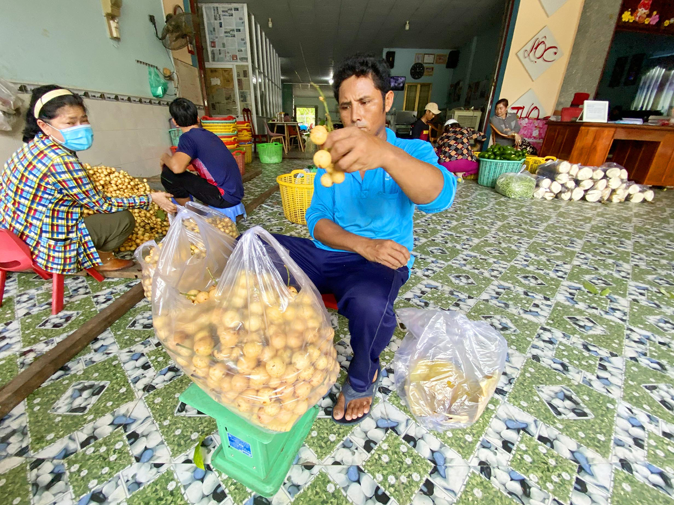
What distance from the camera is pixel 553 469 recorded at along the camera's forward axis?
3.10 ft

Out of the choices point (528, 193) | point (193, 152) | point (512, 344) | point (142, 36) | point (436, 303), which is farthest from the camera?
point (528, 193)

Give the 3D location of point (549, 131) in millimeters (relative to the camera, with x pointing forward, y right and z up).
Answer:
(5307, 3839, 2191)

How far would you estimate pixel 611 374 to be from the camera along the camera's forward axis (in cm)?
132

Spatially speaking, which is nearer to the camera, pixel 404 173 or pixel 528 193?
pixel 404 173

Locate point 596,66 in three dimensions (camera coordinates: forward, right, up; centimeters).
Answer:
(548, 482, 348)

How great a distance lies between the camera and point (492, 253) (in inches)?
97.9

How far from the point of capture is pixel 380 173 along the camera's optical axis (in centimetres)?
114

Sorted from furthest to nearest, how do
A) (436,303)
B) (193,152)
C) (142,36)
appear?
(142,36) > (193,152) > (436,303)

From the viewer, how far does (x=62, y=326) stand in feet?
4.94

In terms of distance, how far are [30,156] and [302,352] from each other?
1.82m

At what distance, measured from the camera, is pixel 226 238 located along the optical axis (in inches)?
51.5

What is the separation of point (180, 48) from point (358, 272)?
16.4ft

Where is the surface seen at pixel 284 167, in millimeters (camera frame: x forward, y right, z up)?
(5814, -1027, 1695)

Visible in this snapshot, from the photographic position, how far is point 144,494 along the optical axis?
858mm

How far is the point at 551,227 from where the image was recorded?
10.3 feet

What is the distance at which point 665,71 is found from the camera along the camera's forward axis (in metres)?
6.03

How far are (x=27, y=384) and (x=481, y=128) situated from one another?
8510 millimetres

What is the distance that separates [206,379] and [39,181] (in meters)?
1.60

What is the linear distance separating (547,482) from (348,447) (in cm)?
62

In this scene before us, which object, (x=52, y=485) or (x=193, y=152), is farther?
(x=193, y=152)

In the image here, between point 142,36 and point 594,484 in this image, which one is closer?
point 594,484

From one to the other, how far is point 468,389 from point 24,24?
12.9 ft
